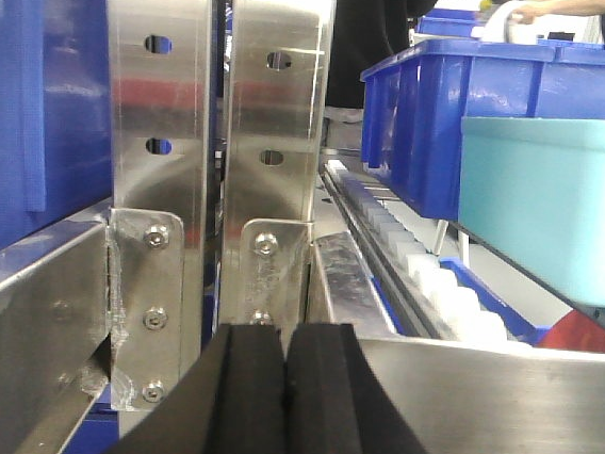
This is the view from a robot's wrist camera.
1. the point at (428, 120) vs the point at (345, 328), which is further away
point at (428, 120)
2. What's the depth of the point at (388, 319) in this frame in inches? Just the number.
7.2
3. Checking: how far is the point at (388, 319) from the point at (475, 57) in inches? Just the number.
15.6
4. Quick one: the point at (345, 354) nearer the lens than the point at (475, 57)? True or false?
true
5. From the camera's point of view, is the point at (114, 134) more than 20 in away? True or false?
false
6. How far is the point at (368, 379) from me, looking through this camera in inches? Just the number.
3.8
